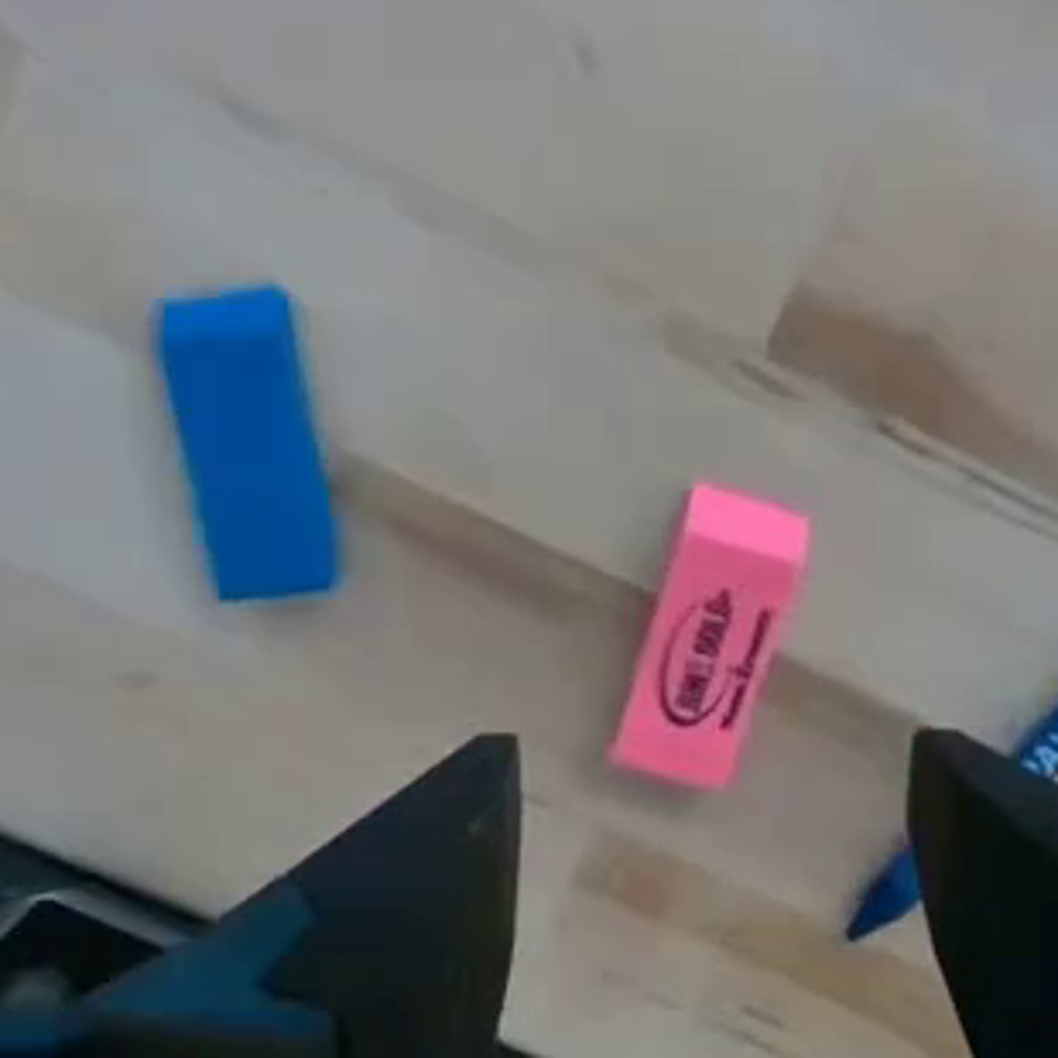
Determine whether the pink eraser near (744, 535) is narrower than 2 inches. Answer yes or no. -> Yes
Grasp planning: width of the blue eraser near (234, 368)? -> Best guess: 0.8 inches.
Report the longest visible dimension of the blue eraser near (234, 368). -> Around 2.0 inches, longest side.
